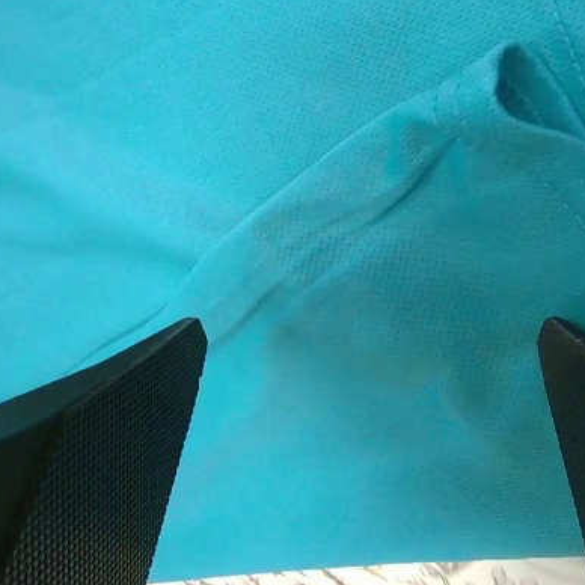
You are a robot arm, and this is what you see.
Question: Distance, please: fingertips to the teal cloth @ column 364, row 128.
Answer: Around 5.0 cm

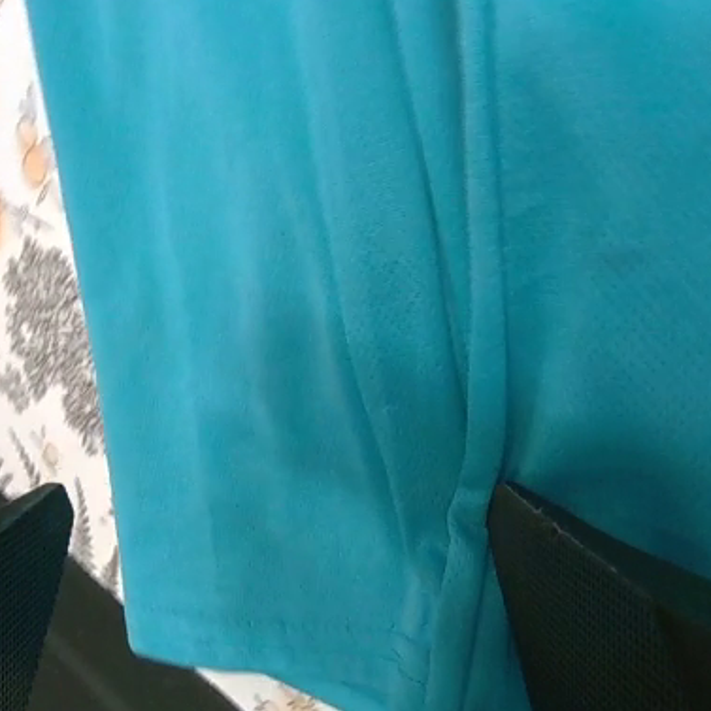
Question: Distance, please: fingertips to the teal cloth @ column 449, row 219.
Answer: Around 6.3 cm

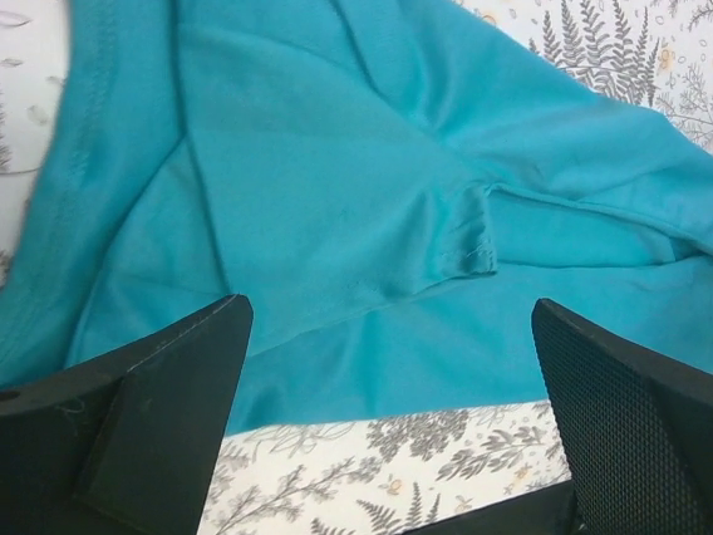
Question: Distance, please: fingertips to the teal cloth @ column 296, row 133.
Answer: Around 10.5 cm

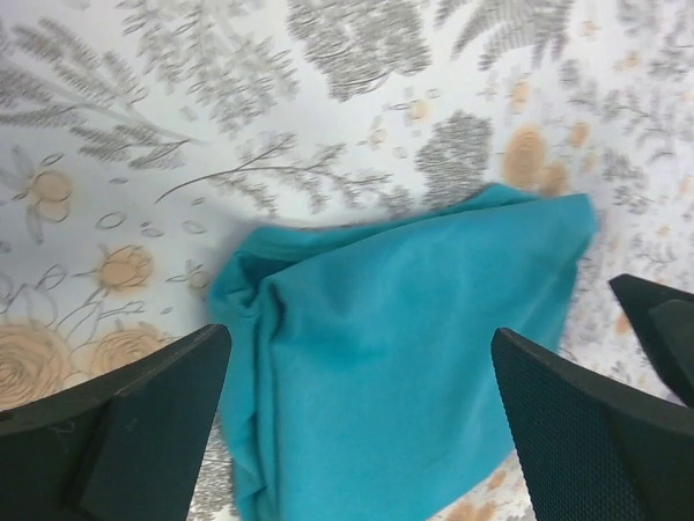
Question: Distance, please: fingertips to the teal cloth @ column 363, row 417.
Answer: Around 10.6 cm

